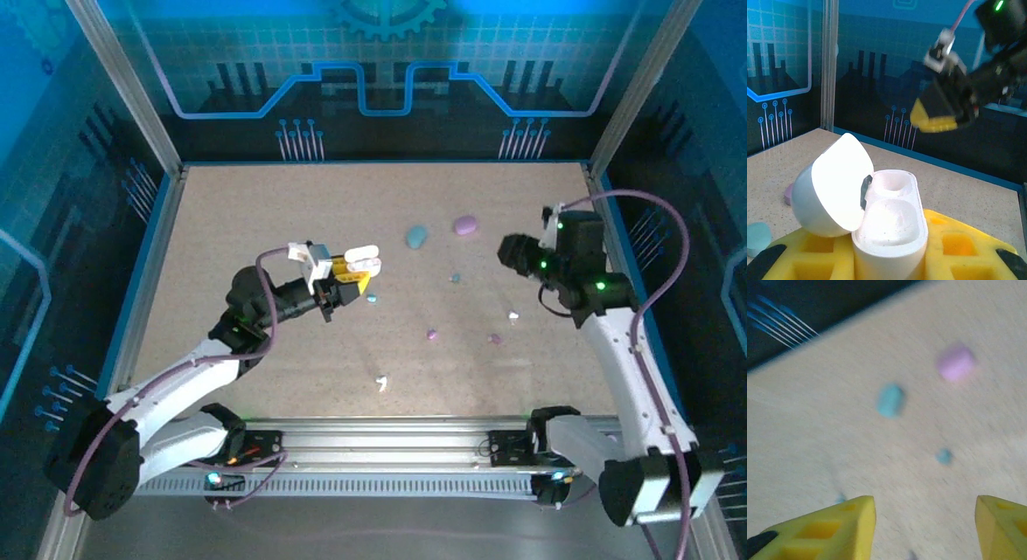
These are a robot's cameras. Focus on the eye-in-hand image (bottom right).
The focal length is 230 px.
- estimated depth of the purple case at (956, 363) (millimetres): 356
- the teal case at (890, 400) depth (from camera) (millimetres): 394
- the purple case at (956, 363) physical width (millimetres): 59
